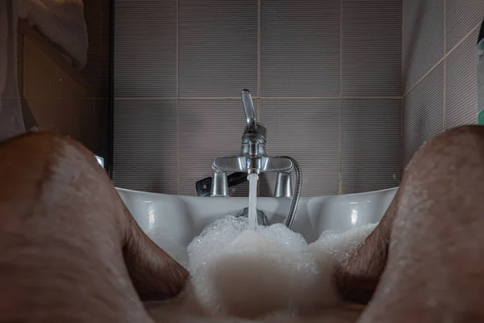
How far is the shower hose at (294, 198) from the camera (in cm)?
100.9
